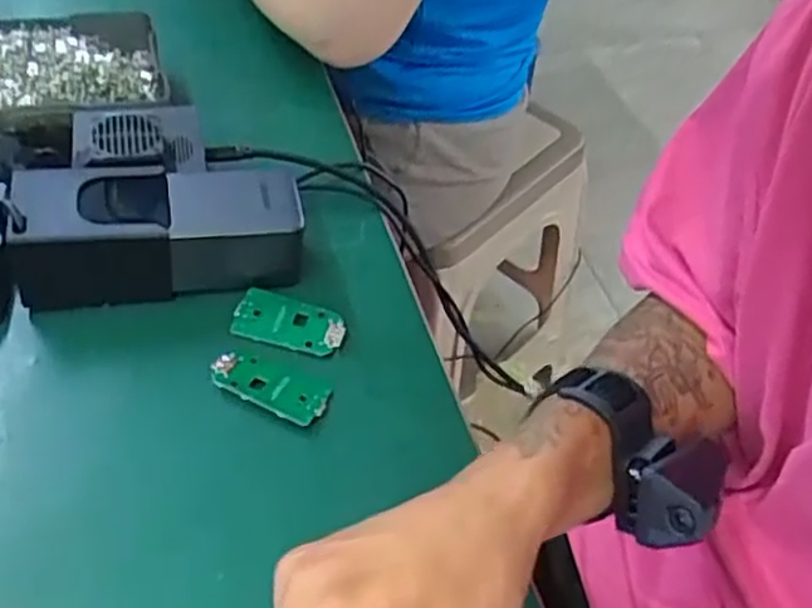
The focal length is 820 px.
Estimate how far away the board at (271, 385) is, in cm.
44.1
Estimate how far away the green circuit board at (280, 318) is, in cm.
47.2
